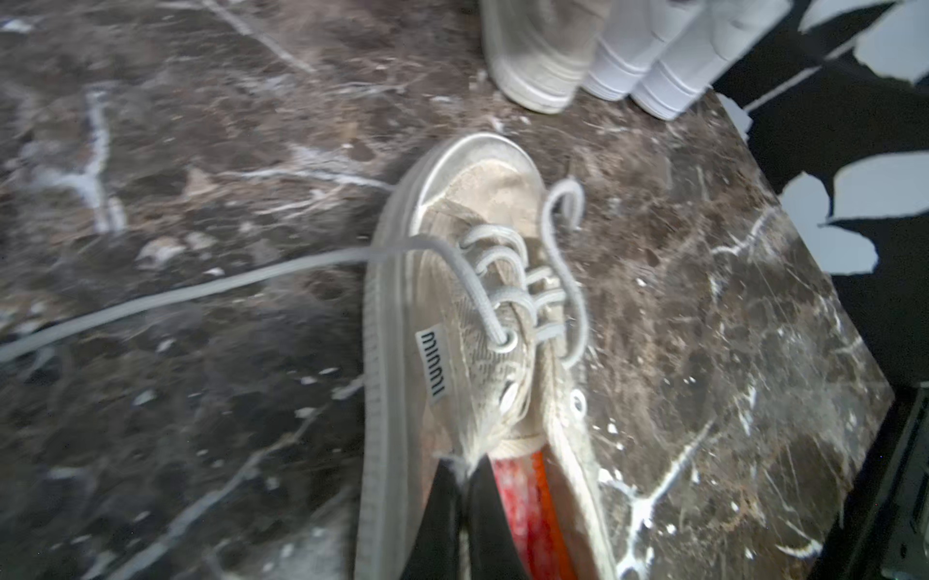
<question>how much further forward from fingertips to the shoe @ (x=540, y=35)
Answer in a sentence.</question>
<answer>The approach depth from the fingertips to the shoe @ (x=540, y=35) is about 22.1 cm.</answer>
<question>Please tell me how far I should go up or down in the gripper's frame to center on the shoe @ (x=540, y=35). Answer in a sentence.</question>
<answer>The gripper's vertical error to the shoe @ (x=540, y=35), expressed in its own frame, is 13.0 cm up.</answer>
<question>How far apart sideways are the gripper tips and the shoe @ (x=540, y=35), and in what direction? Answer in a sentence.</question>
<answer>Measured sideways from the fingers, the position of the shoe @ (x=540, y=35) is 6.0 cm right.</answer>
